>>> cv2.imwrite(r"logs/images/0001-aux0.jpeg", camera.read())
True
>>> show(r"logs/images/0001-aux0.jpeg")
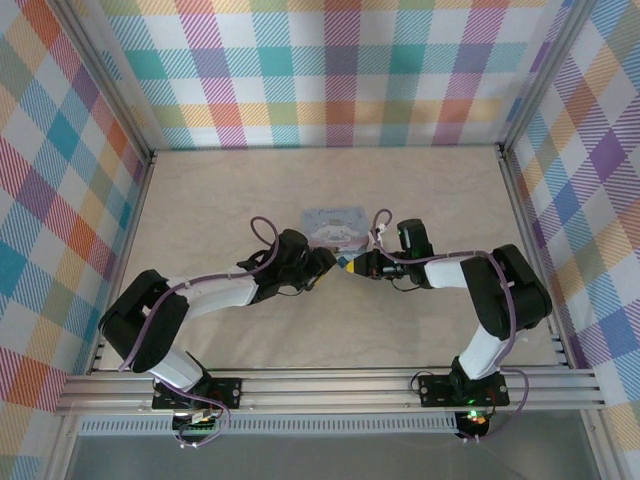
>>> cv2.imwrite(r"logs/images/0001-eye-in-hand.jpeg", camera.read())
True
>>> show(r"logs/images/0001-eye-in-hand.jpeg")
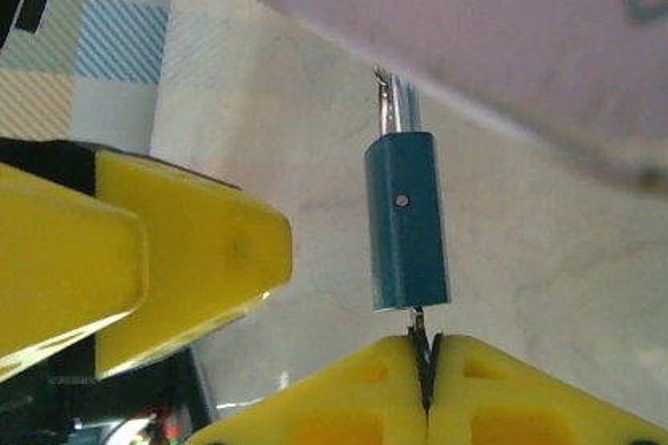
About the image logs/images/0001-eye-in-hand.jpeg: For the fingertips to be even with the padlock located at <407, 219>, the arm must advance 1.3 cm.
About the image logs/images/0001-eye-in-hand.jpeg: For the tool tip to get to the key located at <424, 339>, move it 0.0 cm to the left, 0.9 cm up and 0.2 cm back.
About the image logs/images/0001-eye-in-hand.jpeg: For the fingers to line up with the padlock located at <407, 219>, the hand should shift 0.3 cm to the left.
